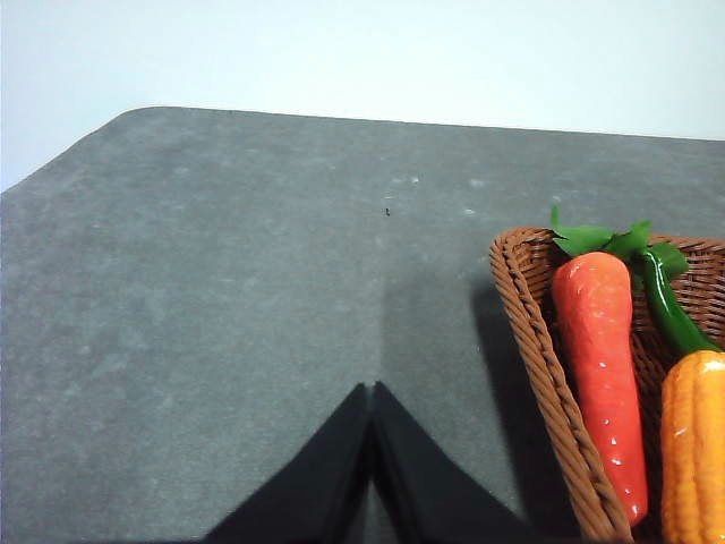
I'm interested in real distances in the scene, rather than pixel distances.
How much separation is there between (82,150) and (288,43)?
282mm

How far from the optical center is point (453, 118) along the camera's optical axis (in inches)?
28.30

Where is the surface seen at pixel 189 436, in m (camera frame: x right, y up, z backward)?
(-0.093, -0.083, -0.258)

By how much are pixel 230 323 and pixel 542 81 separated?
557 millimetres

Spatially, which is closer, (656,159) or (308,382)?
(308,382)

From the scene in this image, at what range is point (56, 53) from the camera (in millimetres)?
676

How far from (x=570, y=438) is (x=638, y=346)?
0.158 m

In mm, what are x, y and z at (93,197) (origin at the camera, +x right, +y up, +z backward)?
(-257, 67, -469)

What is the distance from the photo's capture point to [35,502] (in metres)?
0.223

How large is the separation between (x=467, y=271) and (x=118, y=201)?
12.44 inches

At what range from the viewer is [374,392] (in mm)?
127

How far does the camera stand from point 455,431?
0.886ft

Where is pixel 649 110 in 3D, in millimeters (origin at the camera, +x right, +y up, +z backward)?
(376, 222, -713)

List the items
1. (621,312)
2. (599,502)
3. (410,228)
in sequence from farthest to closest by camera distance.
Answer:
1. (410,228)
2. (621,312)
3. (599,502)

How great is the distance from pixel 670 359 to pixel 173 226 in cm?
37.6

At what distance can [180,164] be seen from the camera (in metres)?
0.549

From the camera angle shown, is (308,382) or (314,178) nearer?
(308,382)

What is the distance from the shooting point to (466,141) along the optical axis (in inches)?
26.39

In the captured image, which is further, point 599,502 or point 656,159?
point 656,159

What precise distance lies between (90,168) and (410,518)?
1.831ft

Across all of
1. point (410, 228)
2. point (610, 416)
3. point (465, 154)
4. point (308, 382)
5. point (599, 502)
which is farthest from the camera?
point (465, 154)

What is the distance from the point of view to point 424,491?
78 mm

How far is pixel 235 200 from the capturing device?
48.4 cm
